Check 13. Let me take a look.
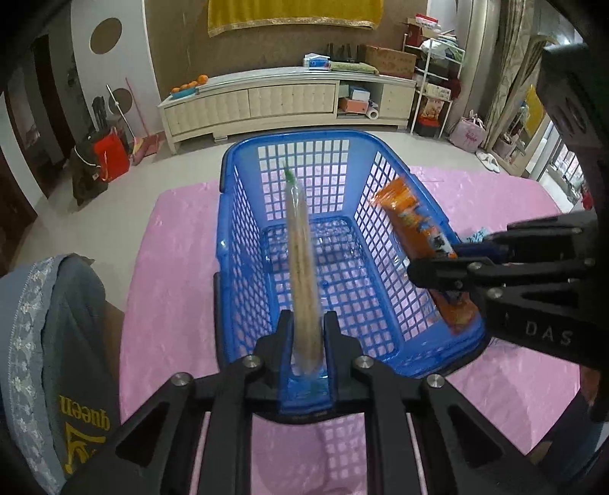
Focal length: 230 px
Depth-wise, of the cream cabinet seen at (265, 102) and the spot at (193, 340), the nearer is the spot at (193, 340).
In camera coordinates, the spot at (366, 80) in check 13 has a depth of one hundred eight centimetres.
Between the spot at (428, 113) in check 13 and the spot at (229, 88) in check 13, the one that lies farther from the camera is the spot at (428, 113) in check 13.
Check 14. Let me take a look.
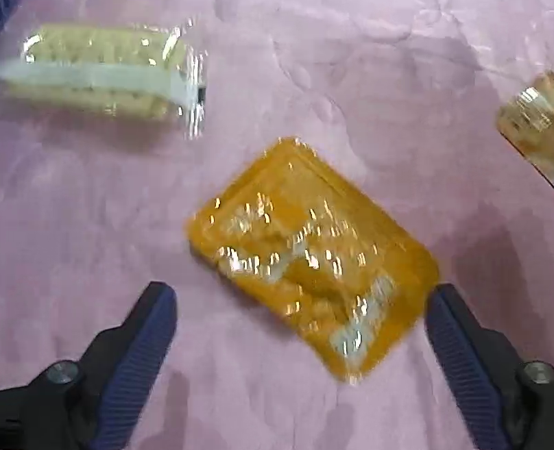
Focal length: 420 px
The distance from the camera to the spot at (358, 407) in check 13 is six centimetres.
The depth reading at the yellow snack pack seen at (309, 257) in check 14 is sixteen centimetres.
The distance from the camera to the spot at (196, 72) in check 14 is seventeen centimetres.
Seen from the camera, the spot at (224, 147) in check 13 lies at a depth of one hundred twenty centimetres.
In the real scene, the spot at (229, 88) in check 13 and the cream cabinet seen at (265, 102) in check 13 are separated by twenty-three centimetres, point to point.
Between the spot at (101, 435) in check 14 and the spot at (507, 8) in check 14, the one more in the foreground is the spot at (101, 435) in check 14.
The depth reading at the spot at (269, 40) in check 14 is nineteen centimetres.
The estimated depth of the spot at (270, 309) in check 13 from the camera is twenty-four centimetres.
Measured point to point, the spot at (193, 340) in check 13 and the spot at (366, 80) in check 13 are one hundred fifty-one centimetres apart.
